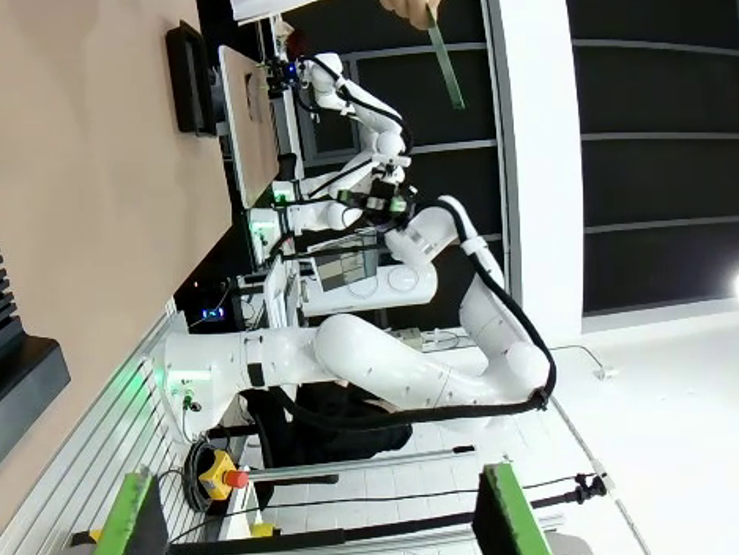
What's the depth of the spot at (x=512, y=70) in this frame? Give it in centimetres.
The depth of the spot at (x=512, y=70) is 455 cm.

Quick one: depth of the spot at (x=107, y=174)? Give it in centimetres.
The distance between the camera and the spot at (x=107, y=174) comes out to 54 cm.

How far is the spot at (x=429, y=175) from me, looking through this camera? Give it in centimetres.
The depth of the spot at (x=429, y=175) is 509 cm.

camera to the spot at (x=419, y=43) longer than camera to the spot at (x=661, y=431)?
Yes

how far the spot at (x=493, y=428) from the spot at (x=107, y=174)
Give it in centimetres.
The actual distance between the spot at (x=493, y=428) and the spot at (x=107, y=174) is close to 403 cm.

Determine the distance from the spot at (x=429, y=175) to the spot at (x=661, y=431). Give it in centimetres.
The spot at (x=661, y=431) lies at a distance from the spot at (x=429, y=175) of about 292 cm.

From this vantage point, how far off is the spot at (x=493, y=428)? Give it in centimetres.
The spot at (x=493, y=428) appears at a camera distance of 417 cm.

